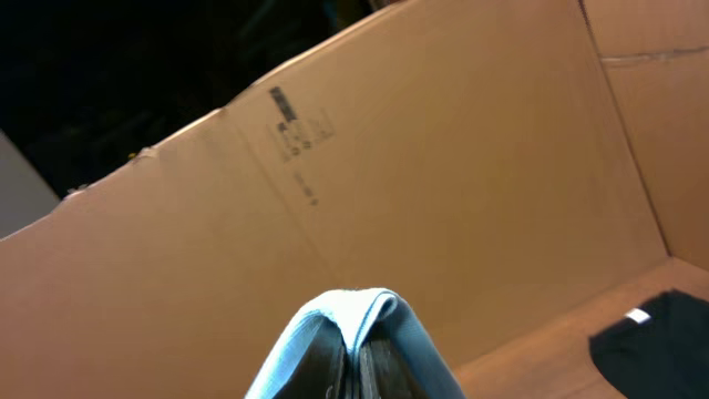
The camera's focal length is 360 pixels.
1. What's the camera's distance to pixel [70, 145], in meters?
2.36 metres.
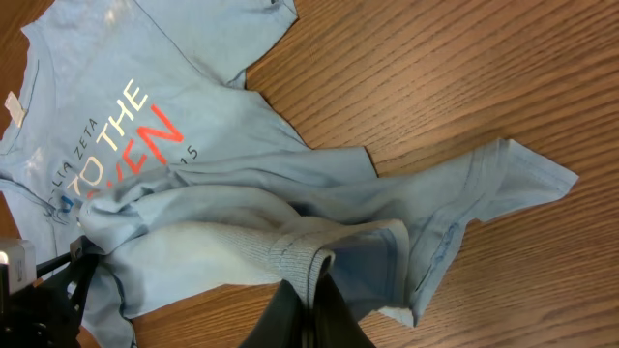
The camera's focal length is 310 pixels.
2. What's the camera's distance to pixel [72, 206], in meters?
0.41 metres.
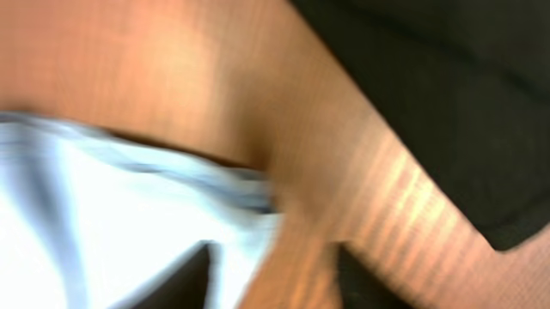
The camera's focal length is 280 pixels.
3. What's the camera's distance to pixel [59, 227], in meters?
0.16 metres.
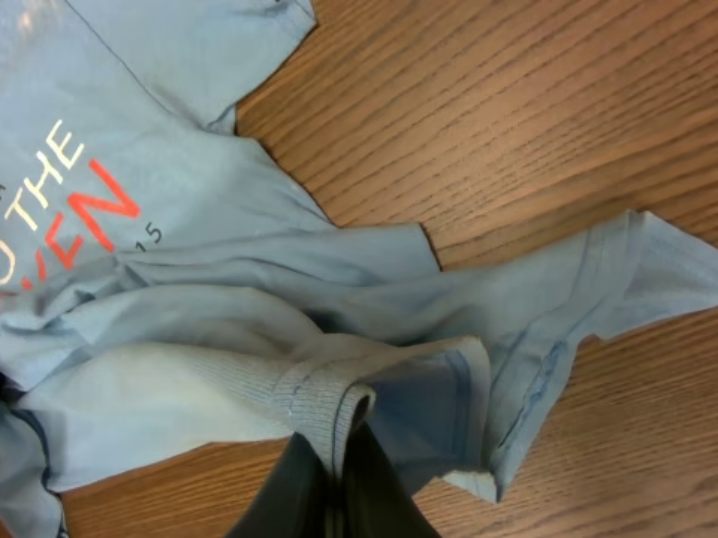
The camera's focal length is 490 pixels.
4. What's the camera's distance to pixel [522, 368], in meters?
0.25 metres.
